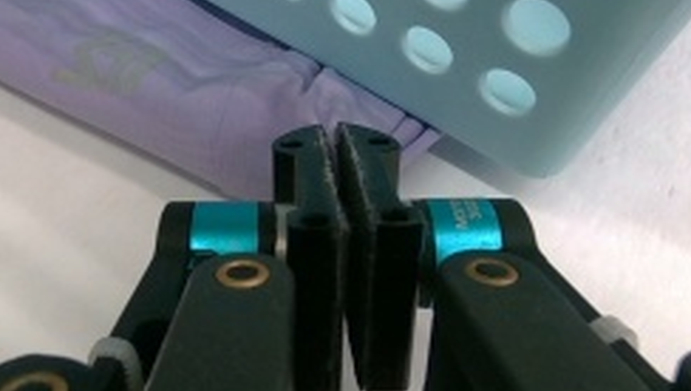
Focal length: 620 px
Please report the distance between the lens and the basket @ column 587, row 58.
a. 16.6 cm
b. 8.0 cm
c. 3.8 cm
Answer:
b. 8.0 cm
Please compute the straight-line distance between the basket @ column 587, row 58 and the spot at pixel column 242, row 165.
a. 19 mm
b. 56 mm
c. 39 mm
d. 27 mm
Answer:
b. 56 mm
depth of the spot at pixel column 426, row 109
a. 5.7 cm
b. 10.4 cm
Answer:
b. 10.4 cm
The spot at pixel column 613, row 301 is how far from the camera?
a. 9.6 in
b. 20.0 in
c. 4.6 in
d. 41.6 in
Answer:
c. 4.6 in
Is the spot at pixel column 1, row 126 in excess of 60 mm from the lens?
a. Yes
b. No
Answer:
a. Yes
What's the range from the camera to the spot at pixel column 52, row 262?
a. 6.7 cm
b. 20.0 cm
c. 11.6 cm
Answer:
c. 11.6 cm
